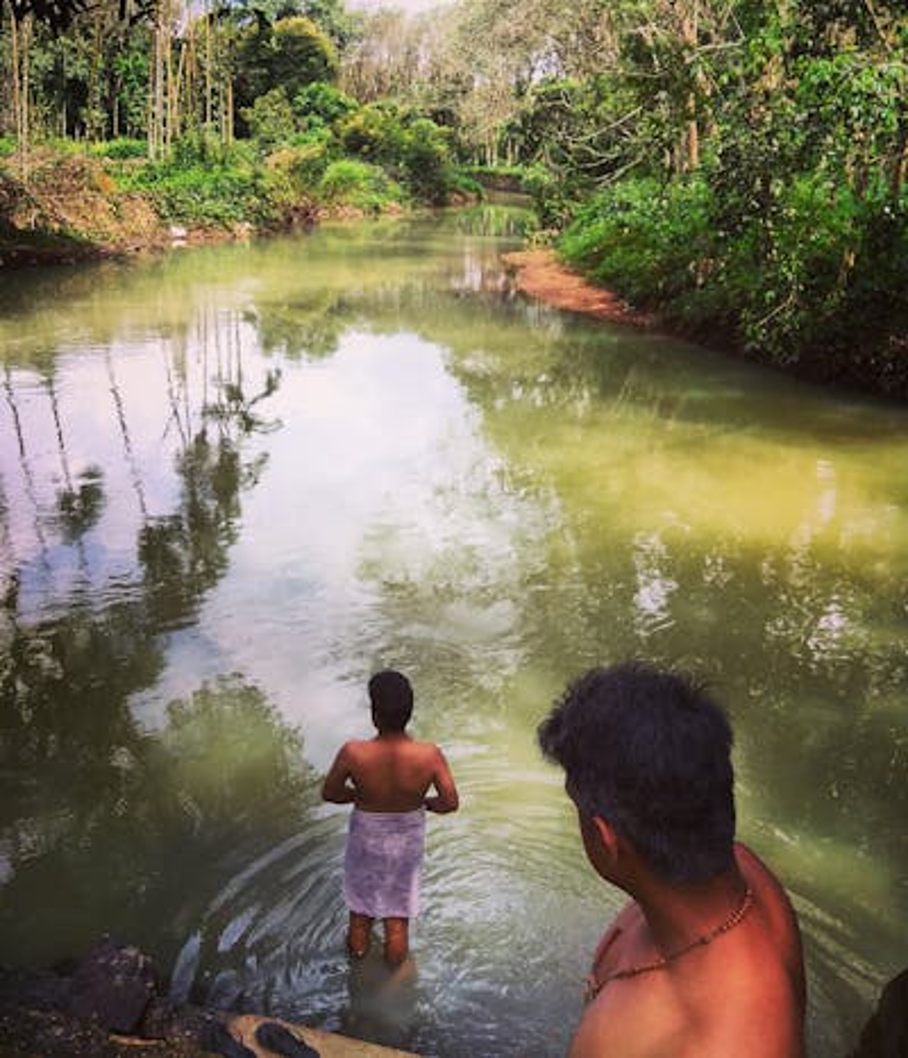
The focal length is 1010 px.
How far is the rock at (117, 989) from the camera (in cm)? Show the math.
Endpoints: (111, 944), (111, 1033)
Actual size ≈ 26.2 cm
Apparent size = 1033 − 944 = 89 px
Depth = focal length × actual size / apparent size = 1010 × 26.2 / 89 = 297.3 cm
